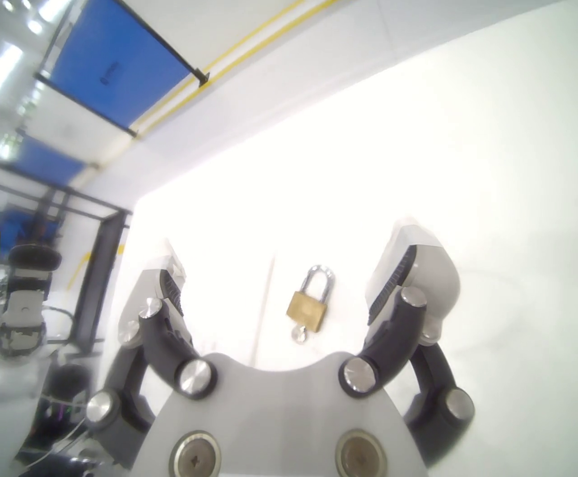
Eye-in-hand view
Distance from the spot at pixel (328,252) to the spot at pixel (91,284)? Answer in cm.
Around 155.2 cm, point to point.
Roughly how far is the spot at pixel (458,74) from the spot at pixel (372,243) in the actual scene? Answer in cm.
23.8 cm
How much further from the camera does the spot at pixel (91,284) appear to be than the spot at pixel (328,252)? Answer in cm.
It's 95.4 cm farther away.
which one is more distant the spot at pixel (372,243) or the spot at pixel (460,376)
That would be the spot at pixel (372,243).
